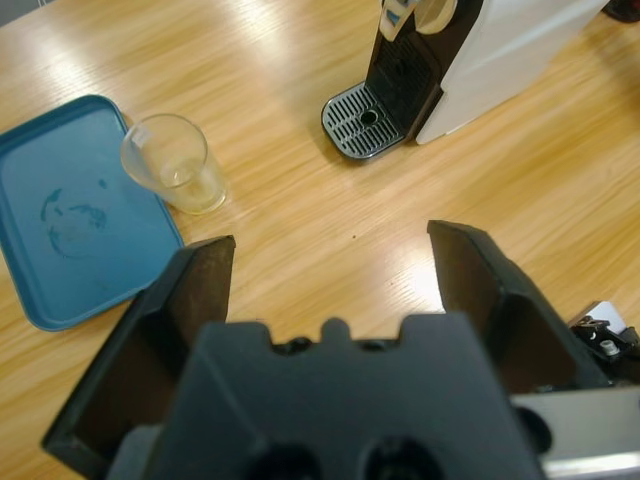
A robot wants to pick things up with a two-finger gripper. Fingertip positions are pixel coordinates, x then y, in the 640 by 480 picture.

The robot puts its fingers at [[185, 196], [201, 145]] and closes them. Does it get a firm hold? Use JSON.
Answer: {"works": false, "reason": "too_narrow"}

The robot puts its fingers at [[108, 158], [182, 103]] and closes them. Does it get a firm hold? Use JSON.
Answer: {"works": false, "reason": "slips"}

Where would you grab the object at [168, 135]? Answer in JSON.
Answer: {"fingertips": [[140, 195], [215, 138]]}

